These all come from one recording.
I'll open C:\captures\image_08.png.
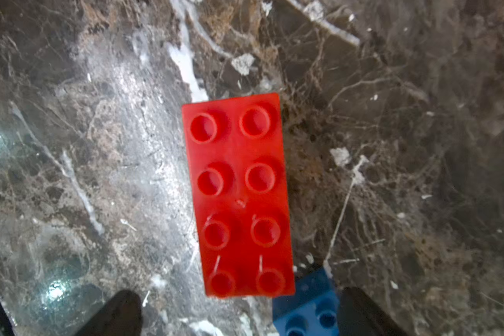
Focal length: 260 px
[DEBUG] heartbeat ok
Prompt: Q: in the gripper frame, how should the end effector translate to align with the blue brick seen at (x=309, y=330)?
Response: right: 0.03 meters, then down: 0.03 meters

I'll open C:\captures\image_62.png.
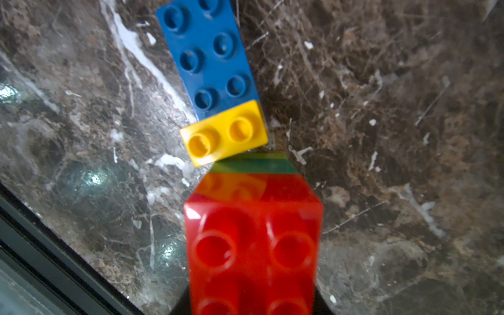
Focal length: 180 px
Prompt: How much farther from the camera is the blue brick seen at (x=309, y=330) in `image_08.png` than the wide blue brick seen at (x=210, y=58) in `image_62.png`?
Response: 0.04 meters

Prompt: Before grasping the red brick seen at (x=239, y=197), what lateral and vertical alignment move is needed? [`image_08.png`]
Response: left: 0.00 meters, then up: 0.04 meters

